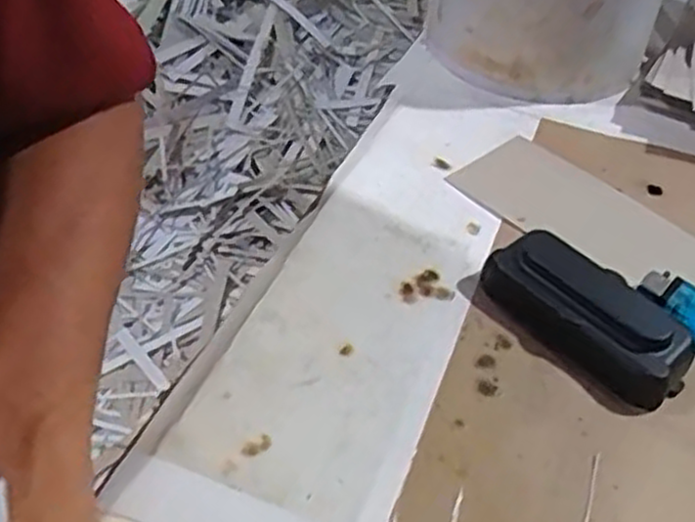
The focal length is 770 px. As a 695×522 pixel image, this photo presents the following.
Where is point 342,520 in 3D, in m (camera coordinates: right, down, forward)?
(-0.002, 0.102, 0.312)

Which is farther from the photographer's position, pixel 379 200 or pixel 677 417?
pixel 379 200

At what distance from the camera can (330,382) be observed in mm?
362

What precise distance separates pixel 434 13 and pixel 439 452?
0.355 metres

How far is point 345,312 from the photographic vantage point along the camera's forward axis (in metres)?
0.388

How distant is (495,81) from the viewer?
21.58 inches

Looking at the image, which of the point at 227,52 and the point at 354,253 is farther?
the point at 227,52

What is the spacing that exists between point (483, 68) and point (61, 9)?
12.46 inches

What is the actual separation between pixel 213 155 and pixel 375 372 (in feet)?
3.836

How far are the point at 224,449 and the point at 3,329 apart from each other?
0.101 m

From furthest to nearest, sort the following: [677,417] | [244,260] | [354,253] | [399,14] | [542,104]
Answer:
1. [399,14]
2. [244,260]
3. [542,104]
4. [354,253]
5. [677,417]

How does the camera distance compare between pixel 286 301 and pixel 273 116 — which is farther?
pixel 273 116

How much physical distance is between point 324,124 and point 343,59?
0.643ft

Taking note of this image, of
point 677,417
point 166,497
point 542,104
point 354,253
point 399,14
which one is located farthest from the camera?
point 399,14

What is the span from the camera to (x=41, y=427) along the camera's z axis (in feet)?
0.955

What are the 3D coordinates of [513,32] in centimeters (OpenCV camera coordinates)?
(11.5, -15.7, 51.5)

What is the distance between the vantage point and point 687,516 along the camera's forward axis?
0.320m

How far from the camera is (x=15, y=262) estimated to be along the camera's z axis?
0.326m

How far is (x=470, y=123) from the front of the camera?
518 millimetres

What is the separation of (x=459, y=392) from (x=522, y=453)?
3.9 cm

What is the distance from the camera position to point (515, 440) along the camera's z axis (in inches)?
13.47

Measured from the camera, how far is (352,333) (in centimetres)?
37.9

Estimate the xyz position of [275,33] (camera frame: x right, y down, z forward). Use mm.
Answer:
(-156, -491, 1640)
